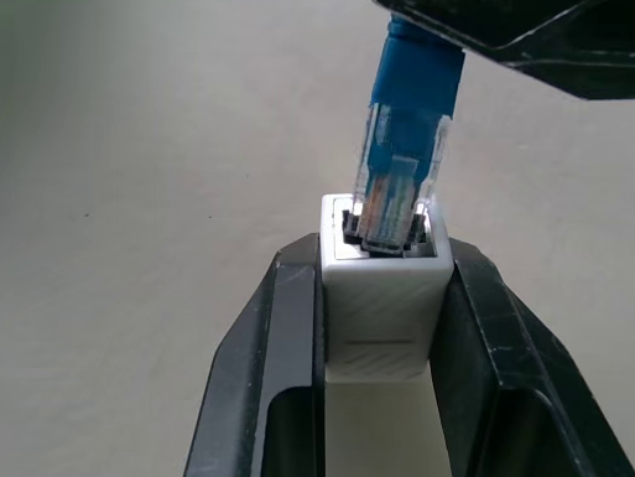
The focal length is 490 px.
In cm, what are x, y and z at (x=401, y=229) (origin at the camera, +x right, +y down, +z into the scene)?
(1.3, -0.1, 7.5)

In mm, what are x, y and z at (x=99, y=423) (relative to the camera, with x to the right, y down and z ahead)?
(-42, 36, 96)

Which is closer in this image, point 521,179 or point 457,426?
point 457,426

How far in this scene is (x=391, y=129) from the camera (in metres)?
0.069

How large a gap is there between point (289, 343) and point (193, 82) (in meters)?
0.089

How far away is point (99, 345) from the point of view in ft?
0.332

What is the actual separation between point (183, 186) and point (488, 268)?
0.073 metres

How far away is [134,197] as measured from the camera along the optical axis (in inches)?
4.47

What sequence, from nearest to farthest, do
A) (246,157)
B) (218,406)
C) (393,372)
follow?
(218,406) < (393,372) < (246,157)

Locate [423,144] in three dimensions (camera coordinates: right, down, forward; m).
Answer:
(0.015, -0.014, 0.069)

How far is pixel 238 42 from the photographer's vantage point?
0.137 m

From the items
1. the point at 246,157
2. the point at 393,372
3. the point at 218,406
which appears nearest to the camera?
the point at 218,406

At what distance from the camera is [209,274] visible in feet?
0.361

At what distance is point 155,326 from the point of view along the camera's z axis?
10.4cm

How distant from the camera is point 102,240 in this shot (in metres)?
0.109

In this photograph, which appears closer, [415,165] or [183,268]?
[415,165]

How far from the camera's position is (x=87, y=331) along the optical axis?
4.01 inches

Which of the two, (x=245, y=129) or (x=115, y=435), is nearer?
(x=115, y=435)

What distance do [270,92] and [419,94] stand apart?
73 millimetres

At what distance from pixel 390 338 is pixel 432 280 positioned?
0.046 feet

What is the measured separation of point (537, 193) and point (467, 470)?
9.1 centimetres

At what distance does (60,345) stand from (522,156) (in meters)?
0.126

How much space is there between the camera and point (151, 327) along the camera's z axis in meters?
0.104
